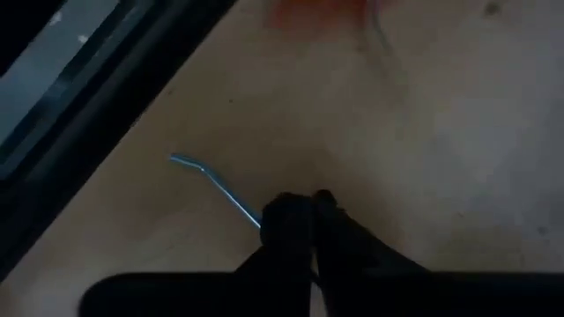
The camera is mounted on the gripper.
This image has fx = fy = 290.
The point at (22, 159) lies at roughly 11.1 cm from the camera.
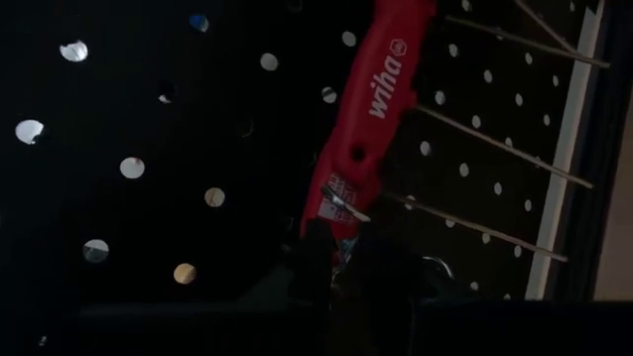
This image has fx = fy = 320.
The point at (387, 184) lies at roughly 16.5 cm from the camera.
